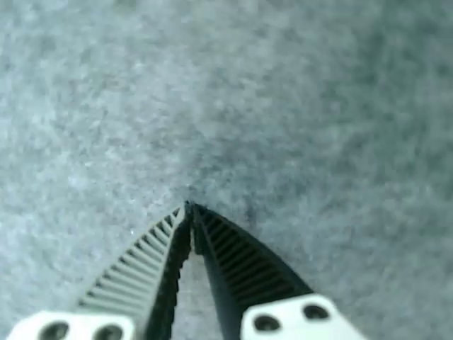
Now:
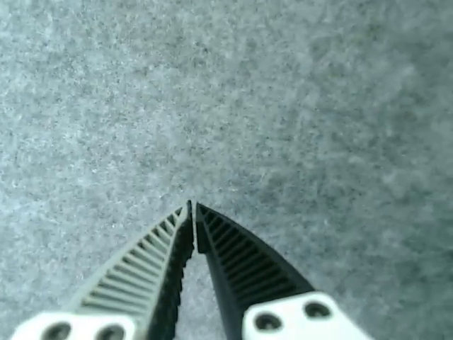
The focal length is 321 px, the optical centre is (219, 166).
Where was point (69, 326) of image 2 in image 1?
on the gripper
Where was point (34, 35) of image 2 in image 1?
out of view
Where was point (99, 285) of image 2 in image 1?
on the gripper
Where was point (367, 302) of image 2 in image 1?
out of view
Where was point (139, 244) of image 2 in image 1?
on the gripper
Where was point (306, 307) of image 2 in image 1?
on the gripper
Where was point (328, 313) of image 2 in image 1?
on the gripper
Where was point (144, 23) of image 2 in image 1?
out of view
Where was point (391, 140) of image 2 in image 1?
out of view
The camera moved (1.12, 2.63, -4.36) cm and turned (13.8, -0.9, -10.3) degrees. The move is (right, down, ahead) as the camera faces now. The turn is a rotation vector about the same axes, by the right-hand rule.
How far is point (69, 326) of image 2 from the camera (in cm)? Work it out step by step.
Same point in image 1: it moves with the camera, so can't triangulate
Depth by eye ≈ 6.9 cm
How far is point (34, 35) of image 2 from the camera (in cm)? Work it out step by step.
Same point in image 1: out of view, so can't triangulate
Depth by eye ≈ 15.2 cm
